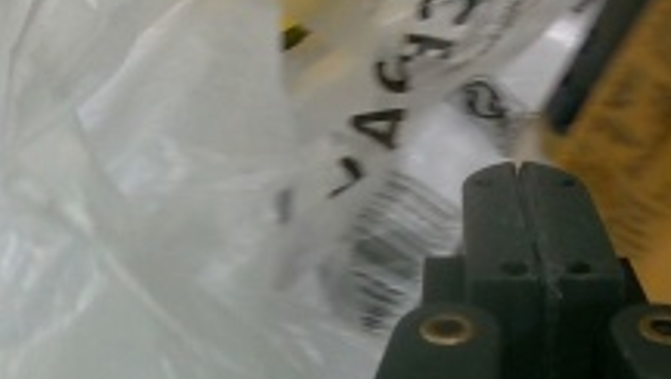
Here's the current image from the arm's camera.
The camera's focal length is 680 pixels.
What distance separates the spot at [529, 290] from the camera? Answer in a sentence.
The depth is 7.7 cm.
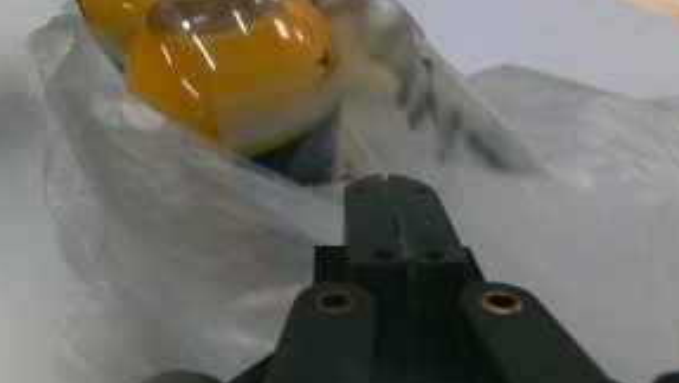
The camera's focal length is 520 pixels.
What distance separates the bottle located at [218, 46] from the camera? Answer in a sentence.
The depth is 11.8 cm.
